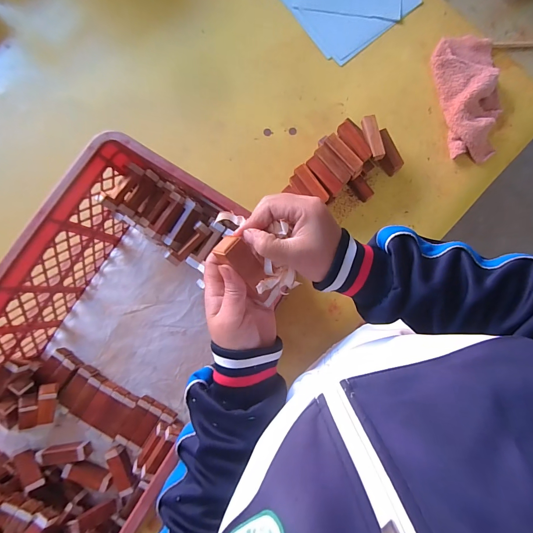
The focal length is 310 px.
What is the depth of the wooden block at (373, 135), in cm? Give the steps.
Edge pixels: (365, 115), (380, 159)
Actual span ≈ 8.4 cm
Span in the image = √((380 − 365)² + (159 − 115)²) = 46 px
Depth = focal length × actual span ÷ span in the image = 310 × 8.4 ÷ 46 = 56.6 cm
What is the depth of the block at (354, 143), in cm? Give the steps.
Edge pixels: (340, 124), (371, 156)
Actual span ≈ 8.1 cm
Span in the image = √((371 − 340)² + (156 − 124)²) = 45 px
Depth = focal length × actual span ÷ span in the image = 310 × 8.1 ÷ 45 = 55.8 cm
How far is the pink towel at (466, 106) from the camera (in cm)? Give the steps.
Edge pixels: (455, 37), (482, 163)
Actual span ≈ 25.8 cm
Span in the image = √((482 − 455)² + (163 − 37)²) = 129 px
Depth = focal length × actual span ÷ span in the image = 310 × 25.8 ÷ 129 = 62.0 cm
